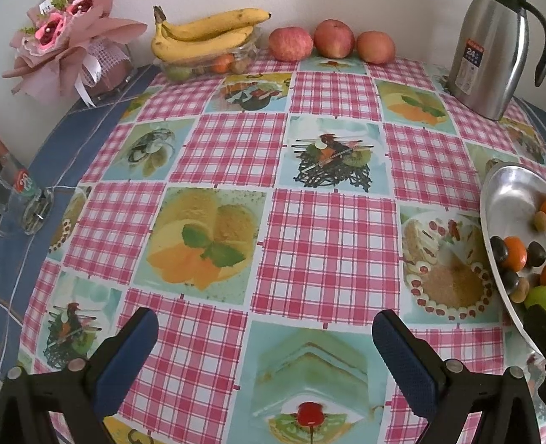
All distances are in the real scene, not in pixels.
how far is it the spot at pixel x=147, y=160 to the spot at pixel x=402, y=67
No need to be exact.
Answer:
472 mm.
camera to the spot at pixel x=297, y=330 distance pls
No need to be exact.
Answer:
188 mm.
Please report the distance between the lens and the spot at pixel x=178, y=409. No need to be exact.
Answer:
156 mm.
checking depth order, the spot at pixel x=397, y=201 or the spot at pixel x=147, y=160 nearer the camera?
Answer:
The spot at pixel x=397, y=201.
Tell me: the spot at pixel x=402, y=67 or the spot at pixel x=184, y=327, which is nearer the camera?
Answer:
The spot at pixel x=184, y=327.
